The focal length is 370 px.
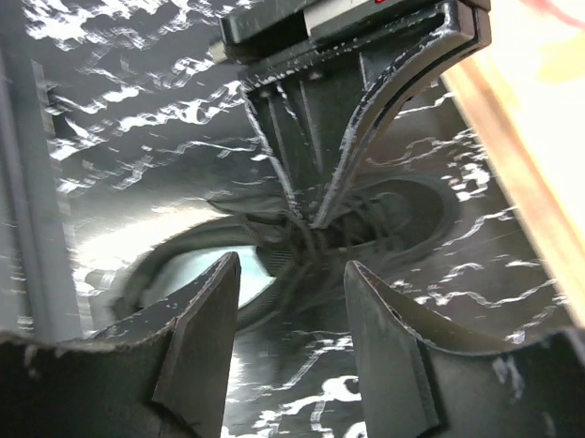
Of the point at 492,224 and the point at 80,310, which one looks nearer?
the point at 80,310

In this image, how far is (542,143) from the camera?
1.084 feet

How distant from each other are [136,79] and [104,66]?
0.116 feet

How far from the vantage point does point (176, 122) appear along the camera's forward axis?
0.355 metres

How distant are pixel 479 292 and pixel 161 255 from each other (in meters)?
0.281

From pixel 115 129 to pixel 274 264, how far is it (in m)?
0.230

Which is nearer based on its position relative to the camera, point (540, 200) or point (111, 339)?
point (111, 339)

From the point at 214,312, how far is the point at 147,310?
0.019 m

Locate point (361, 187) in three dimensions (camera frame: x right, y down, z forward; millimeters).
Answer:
(53, -25, 284)

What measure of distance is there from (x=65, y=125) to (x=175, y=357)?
35.3 cm

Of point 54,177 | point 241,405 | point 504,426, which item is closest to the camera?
point 504,426

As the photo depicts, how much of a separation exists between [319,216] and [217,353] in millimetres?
100

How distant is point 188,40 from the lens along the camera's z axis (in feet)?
1.250

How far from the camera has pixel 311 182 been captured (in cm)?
18.7

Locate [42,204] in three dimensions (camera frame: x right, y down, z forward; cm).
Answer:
(-22.3, -1.3, 32.5)

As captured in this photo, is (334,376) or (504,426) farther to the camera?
(334,376)

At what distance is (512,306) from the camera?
0.336m

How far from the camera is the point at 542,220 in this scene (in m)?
0.338

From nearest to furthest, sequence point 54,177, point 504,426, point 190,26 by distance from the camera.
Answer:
1. point 504,426
2. point 54,177
3. point 190,26

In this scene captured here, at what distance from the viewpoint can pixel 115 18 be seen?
1.248ft

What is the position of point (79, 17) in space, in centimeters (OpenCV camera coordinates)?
(-22.0, -20.9, 37.7)

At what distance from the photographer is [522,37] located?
1.345 ft

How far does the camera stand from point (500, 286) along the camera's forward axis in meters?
0.340
